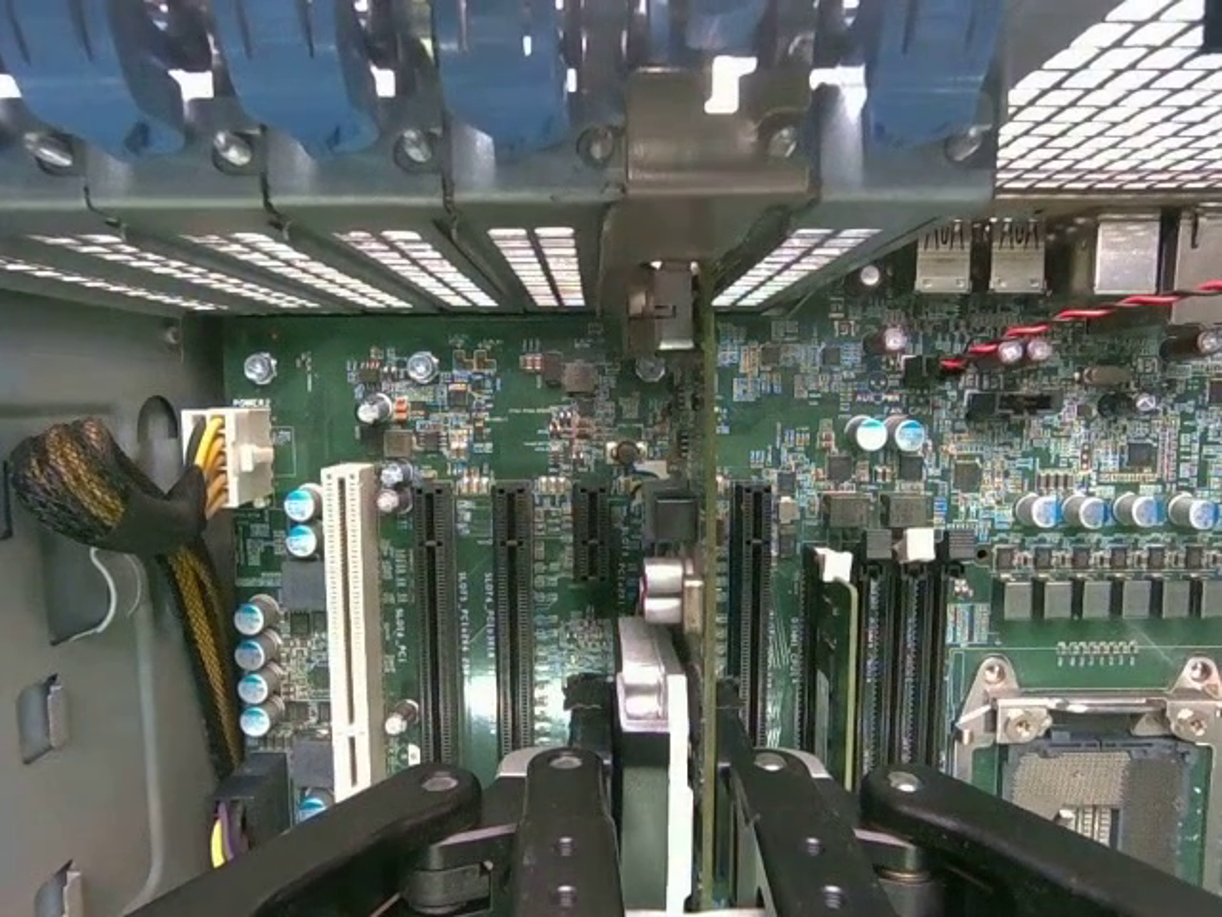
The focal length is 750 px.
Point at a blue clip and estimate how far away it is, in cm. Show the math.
Pixel: (285, 67)
Edge pixels: (234, 86), (369, 59)
Apparent span = √((369 - 234)² + (86 - 59)²) = 138 px
Physical span ≈ 1.3 cm
Depth = focal length · physical span / apparent span = 750 · 1.3 / 138 = 7.1 cm
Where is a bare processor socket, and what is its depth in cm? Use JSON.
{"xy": [1089, 765], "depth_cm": 20.2}
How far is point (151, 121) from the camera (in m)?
0.075
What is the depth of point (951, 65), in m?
0.071
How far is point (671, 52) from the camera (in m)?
0.080
